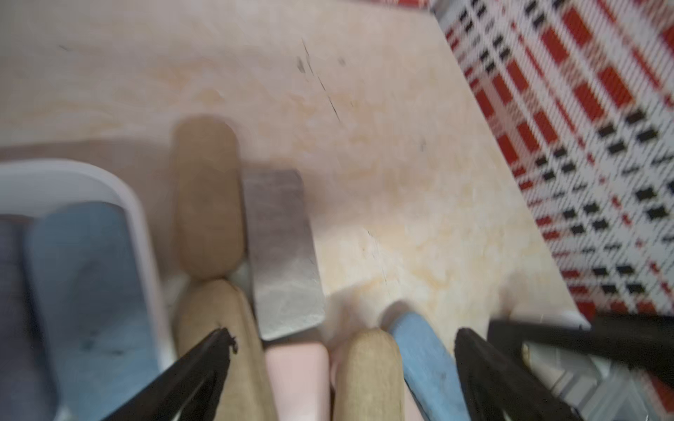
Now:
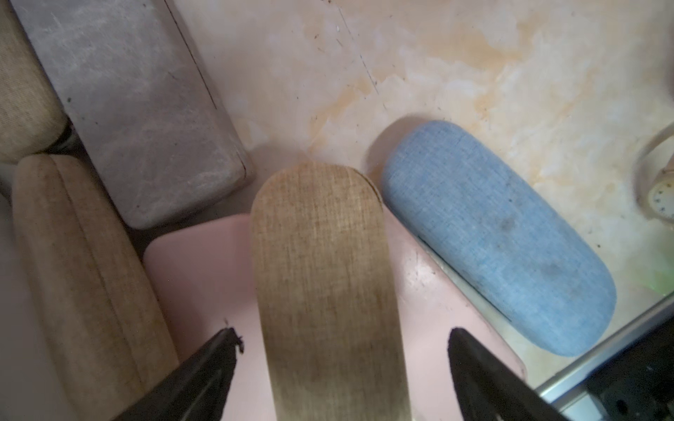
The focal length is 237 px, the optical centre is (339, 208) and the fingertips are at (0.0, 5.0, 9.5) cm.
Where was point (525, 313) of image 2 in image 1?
out of view
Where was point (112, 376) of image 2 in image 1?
out of view
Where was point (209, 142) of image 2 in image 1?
[319, 299]
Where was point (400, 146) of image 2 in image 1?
[399, 321]
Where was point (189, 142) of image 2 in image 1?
[309, 296]
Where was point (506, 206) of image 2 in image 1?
[442, 366]
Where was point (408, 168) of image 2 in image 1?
[404, 335]
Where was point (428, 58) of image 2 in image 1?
[409, 275]
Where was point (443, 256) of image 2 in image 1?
[414, 389]
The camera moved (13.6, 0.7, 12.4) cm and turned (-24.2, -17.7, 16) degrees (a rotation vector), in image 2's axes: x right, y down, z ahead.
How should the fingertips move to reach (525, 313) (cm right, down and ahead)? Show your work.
In image 1: out of view, so can't triangulate
Depth by eye ≈ 13.4 cm
Right of the camera ≈ 10.6 cm
Down from the camera ≈ 5.6 cm
From the fingertips = (right, down, depth) − fingertips = (10.6, 5.6, 13.4) − (0.0, 5.0, 9.5) = (10.6, 0.6, 3.9) cm
Between the fingers? no
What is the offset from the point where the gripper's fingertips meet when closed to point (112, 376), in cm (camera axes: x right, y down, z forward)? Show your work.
In image 1: out of view, so can't triangulate
Depth by eye ≈ 9.9 cm
Right of the camera ≈ -9.5 cm
Down from the camera ≈ 6.6 cm
From the fingertips = (right, down, depth) − fingertips = (-9.5, 6.6, 9.9) − (0.0, 5.0, 9.5) = (-9.5, 1.6, 0.4) cm
Between the fingers? no
